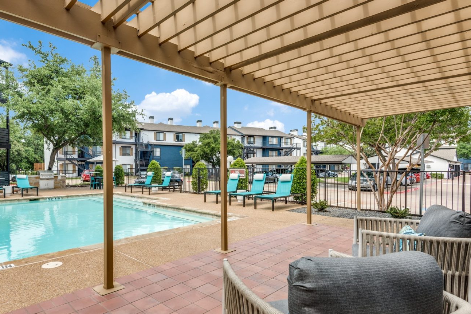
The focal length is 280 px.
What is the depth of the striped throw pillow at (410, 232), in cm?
246.3
